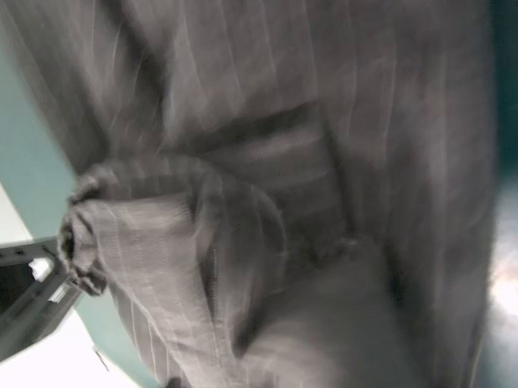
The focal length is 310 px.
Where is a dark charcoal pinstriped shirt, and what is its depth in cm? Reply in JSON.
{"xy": [266, 101], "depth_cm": 10.0}
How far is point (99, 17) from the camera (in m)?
0.130
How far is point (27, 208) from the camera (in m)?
0.491
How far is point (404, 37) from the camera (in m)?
0.074
